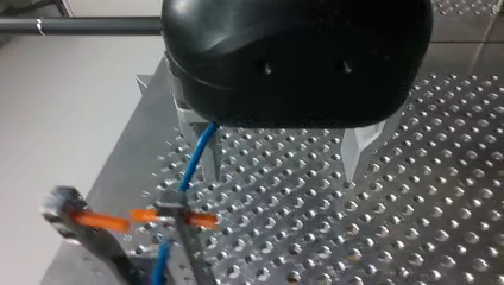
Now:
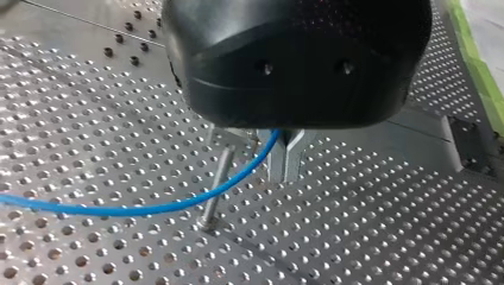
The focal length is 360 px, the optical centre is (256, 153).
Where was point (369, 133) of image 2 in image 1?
out of view
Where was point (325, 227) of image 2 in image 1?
out of view
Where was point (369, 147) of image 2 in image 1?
out of view
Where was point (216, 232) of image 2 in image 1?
out of view
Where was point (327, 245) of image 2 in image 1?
out of view
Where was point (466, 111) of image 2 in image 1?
out of view
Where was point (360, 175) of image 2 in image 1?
out of view
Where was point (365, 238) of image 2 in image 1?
out of view
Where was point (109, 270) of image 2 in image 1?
out of view
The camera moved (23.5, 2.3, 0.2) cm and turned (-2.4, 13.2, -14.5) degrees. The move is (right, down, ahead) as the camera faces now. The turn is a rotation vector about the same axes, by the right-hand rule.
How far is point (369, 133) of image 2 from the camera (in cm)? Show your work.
Match in image 1: out of view, so can't triangulate
Estimated depth: about 45.6 cm
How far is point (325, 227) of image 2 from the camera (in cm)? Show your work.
Match in image 1: out of view, so can't triangulate
Estimated depth: about 34.9 cm
